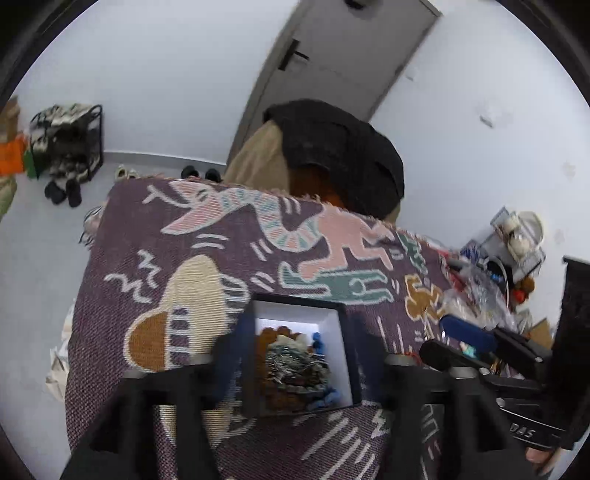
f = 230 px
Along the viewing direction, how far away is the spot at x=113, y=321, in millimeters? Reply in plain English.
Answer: Along the camera's viewing axis, the spot at x=113, y=321 is 169 millimeters out.
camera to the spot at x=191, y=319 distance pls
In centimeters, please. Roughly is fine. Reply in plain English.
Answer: Along the camera's viewing axis, the spot at x=191, y=319 is 22 centimeters out.
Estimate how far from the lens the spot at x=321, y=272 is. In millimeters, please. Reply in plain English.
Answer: The spot at x=321, y=272 appears at a camera distance of 348 millimeters.
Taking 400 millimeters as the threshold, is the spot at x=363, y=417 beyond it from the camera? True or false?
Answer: false
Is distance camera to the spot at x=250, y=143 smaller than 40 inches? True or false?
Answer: true
